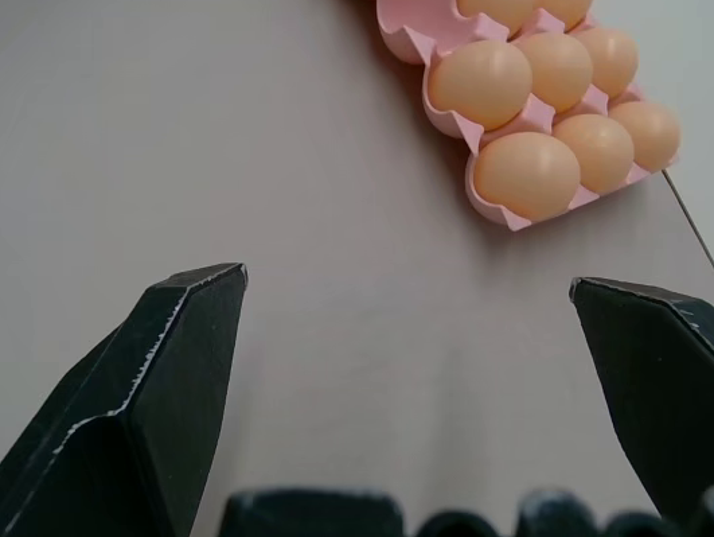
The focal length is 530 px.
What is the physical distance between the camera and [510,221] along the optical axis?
0.22 m

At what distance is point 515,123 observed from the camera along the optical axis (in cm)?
23.6

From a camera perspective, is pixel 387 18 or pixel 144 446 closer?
pixel 144 446

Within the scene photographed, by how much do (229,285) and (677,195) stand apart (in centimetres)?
30.0

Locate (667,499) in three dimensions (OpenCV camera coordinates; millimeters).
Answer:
(44, 33, 74)

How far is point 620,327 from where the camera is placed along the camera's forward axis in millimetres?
85

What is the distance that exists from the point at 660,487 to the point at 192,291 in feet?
0.24

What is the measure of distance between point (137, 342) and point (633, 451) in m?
0.07

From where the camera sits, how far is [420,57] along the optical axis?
0.803ft

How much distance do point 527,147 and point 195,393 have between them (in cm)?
18.5

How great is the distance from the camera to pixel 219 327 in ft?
0.29

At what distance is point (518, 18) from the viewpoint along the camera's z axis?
0.27 meters

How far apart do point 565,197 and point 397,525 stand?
0.639 ft

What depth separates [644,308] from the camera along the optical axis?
0.08 m

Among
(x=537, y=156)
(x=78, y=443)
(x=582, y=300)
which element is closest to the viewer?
(x=78, y=443)

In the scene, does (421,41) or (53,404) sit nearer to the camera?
(53,404)

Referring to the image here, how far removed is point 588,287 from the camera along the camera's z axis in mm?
98

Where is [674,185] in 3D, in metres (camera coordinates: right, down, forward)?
(0.189, -0.050, 0.306)

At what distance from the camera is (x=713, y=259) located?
0.29 metres

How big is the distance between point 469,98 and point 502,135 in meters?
0.02

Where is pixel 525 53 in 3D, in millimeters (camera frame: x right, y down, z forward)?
(81, -104, 249)

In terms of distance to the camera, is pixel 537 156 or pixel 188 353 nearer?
pixel 188 353

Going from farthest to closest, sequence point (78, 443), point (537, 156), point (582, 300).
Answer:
point (537, 156) > point (582, 300) > point (78, 443)
